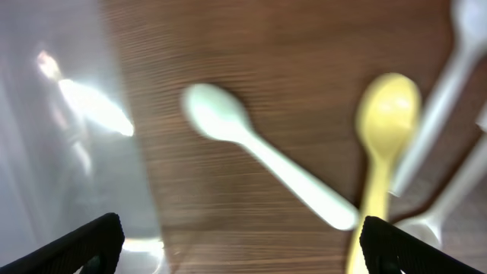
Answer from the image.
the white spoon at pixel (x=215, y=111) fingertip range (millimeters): 107
